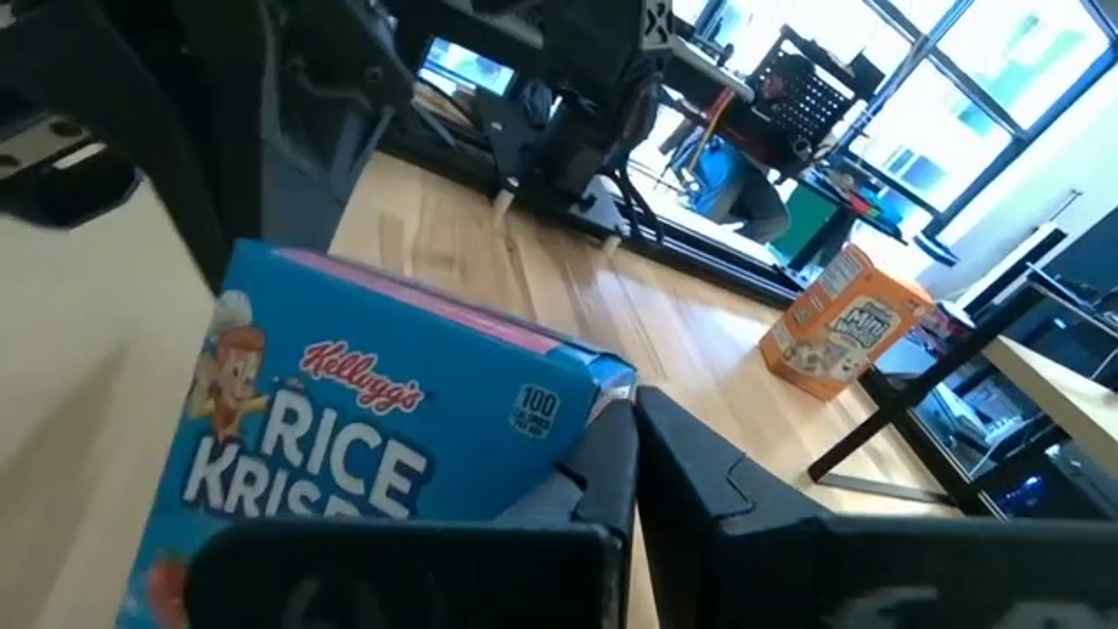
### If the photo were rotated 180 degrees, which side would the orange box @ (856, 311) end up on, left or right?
left

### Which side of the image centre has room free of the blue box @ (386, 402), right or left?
right

